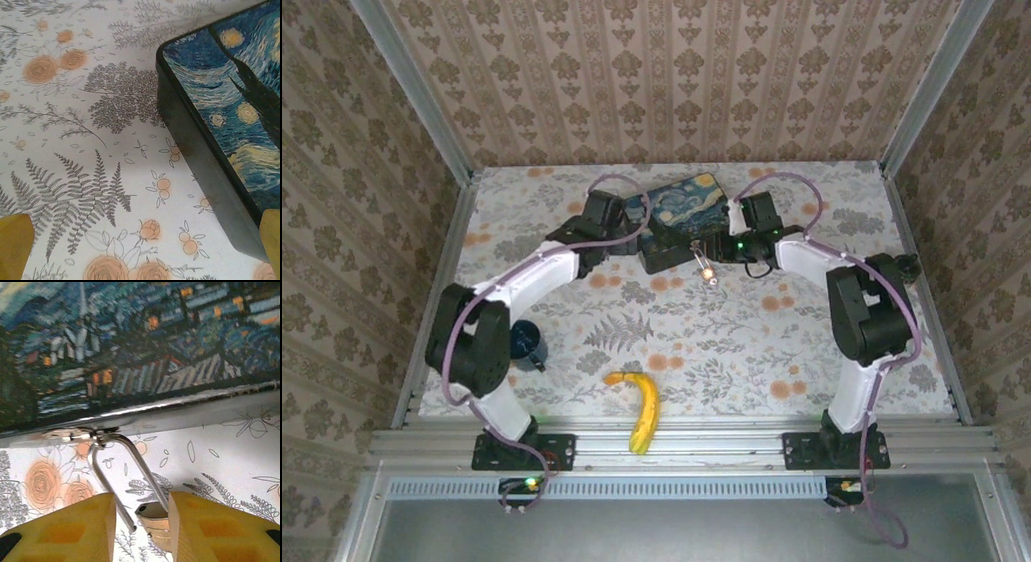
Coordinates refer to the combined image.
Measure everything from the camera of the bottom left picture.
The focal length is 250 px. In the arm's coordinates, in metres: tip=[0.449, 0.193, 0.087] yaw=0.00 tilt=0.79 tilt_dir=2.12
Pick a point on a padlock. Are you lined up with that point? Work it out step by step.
Padlock: pixel (155, 519)
Going straight down, the gripper lands at: (193, 486)
Offset right in the picture ≈ -0.016 m
Offset up in the picture ≈ -0.016 m
Picture right, in the arm's axes = (cos(yaw), sin(yaw)) = (cos(0.00), sin(0.00)) = (1.000, 0.000)
Picture up, in the arm's axes = (-sin(yaw), cos(yaw)) = (0.000, 1.000)
Move = offset right × picture right + offset up × picture up = -0.016 × (1.000, 0.000) + (-0.016) × (0.000, 1.000) = (-0.016, -0.016) m
Target = tip + move = (0.449, 0.193) + (-0.016, -0.016) = (0.433, 0.177) m
Distance to move = √((-0.016)² + (-0.016)²) = 0.023 m
Lined up (within 0.02 m)? 0.023 ≥ 0.02, so no
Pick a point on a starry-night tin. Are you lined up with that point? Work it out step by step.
Starry-night tin: pixel (123, 317)
Going straight down, the gripper lands at: (193, 486)
Offset right in the picture ≈ 0.006 m, after correcting for the viewing angle (in raw pixels, the point is left of the landing spot)
Offset up in the picture ≈ 0.064 m
Picture right, in the arm's axes = (cos(yaw), sin(yaw)) = (cos(0.00), sin(0.00)) = (1.000, 0.000)
Picture up, in the arm's axes = (-sin(yaw), cos(yaw)) = (0.000, 1.000)
Move = offset right × picture right + offset up × picture up = 0.006 × (1.000, 0.000) + 0.064 × (0.000, 1.000) = (0.006, 0.064) m
Target = tip + move = (0.449, 0.193) + (0.006, 0.064) = (0.455, 0.257) m
Distance to move = √(0.006² + 0.064²) = 0.064 m
Lined up (within 0.02 m)? 0.064 ≥ 0.02, so no
